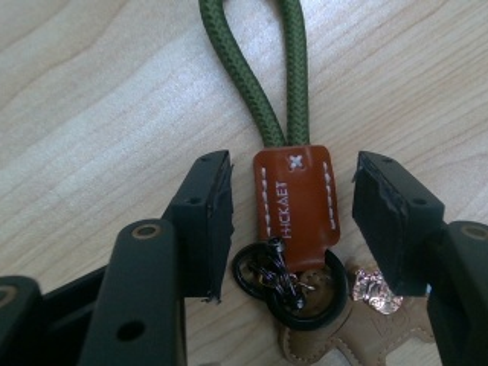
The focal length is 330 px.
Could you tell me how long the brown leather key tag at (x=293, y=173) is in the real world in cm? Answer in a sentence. The length of the brown leather key tag at (x=293, y=173) is about 4.0 cm.
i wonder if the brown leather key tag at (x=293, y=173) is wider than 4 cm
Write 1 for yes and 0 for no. 0
